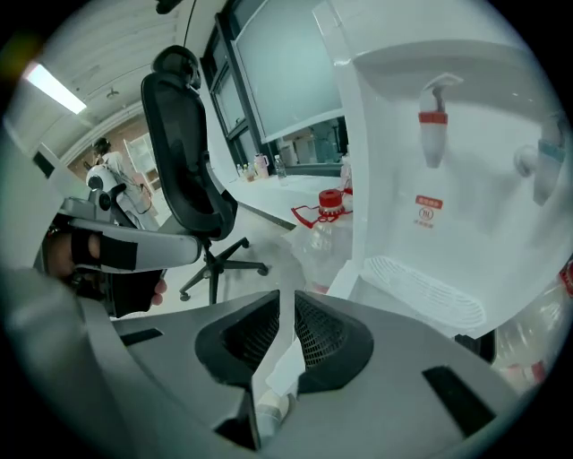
<question>Compute the depth of point (217, 151) in camera coordinates. Tell me briefly.</question>
<answer>Roughly 71.9 in from the viewpoint.</answer>
<question>Compute the depth of point (202, 125) in camera coordinates. Tell me briefly.</question>
<answer>About 21.3 in.</answer>
<question>For this image, determine the depth of point (233, 256). Answer in a sentence.</question>
<answer>I'd say 41.7 in.</answer>
<question>depth check: point (220, 114) vs point (274, 189), which is farther
Answer in a sentence.</question>
<answer>Point (220, 114) lies farther out.</answer>
<question>How far into the scene is point (312, 151), counting from the camera? Answer in a sentence.</question>
<answer>The camera is 43.2 in from point (312, 151).</answer>
